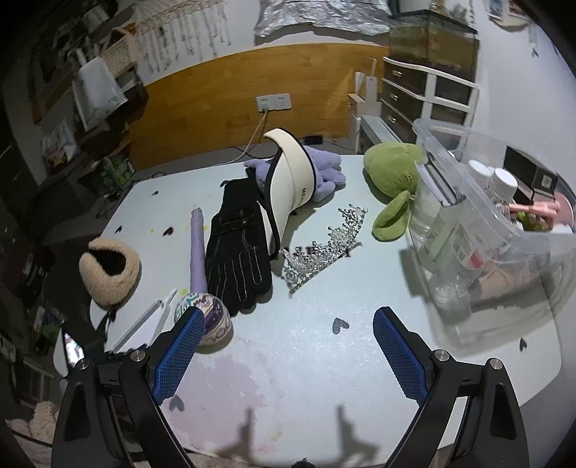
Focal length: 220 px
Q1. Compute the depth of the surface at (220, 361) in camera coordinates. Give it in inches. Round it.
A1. 11 in

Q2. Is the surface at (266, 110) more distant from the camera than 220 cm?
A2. No

